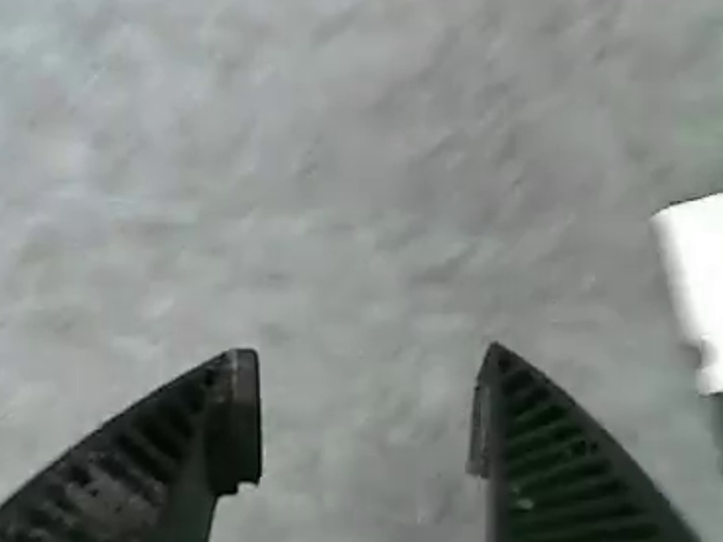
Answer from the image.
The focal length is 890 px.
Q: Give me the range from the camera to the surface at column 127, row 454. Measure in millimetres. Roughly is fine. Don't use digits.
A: one hundred four millimetres
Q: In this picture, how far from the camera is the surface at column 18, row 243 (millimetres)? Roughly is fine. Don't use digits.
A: one hundred eighty-eight millimetres
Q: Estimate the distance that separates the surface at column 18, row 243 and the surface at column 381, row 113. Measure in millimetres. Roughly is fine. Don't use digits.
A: eighty-five millimetres
